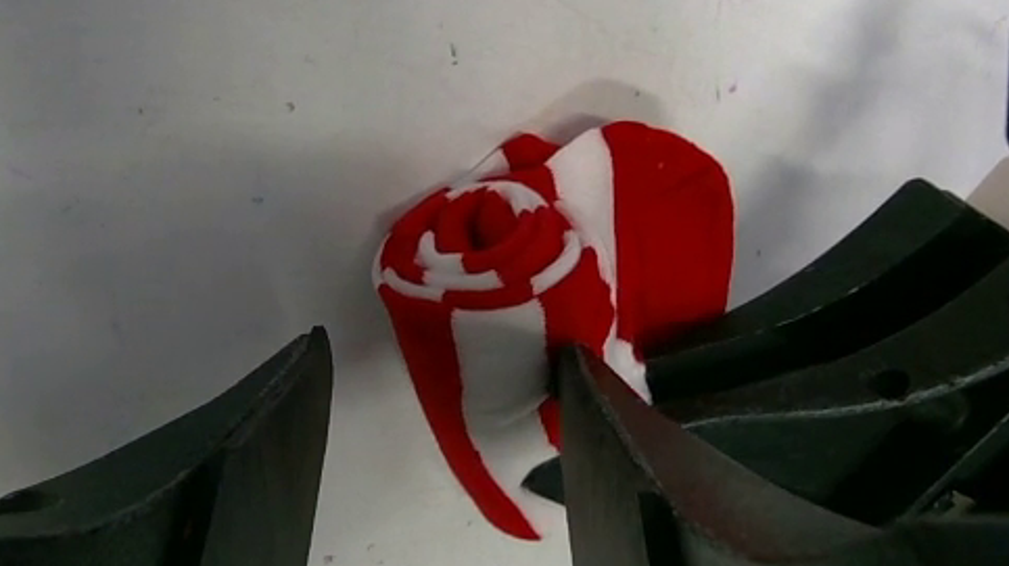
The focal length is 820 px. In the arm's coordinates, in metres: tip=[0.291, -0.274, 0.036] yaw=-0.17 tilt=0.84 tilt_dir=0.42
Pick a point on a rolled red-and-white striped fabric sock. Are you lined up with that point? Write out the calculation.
Rolled red-and-white striped fabric sock: at (523, 278)
Going straight down, the gripper lands at: (428, 346)
Gap right in the image ≈ 0.013 m
Gap up in the image ≈ 0.014 m
Image right, in the arm's axes = (cos(yaw), sin(yaw)) = (cos(-0.17), sin(-0.17)) = (0.986, -0.169)
Image up, in the arm's axes = (-sin(yaw), cos(yaw)) = (0.169, 0.986)
Move = gap right * image right + gap up * image up = 0.013 * (0.986, -0.169) + 0.014 * (0.169, 0.986) = (0.015, 0.012) m
Target = tip + move = (0.291, -0.274) + (0.015, 0.012) = (0.306, -0.262) m
Distance to move = sqrt(0.015^2 + 0.012^2) = 0.019 m
Lined up (within 0.02 m)? 0.019 < 0.02, so yes
